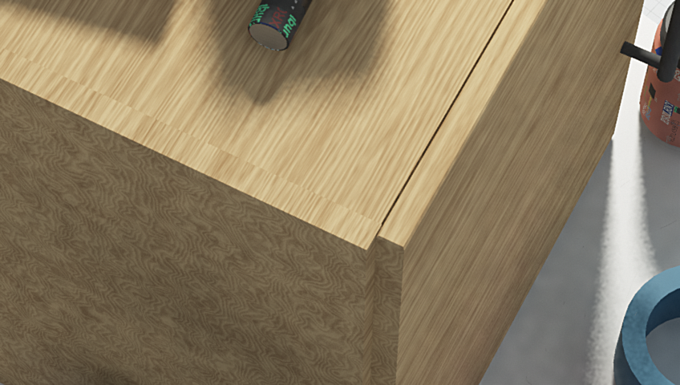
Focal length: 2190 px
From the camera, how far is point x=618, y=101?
about 1.43 meters
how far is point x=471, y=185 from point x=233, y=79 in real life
about 0.13 meters
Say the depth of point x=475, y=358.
about 1.33 meters
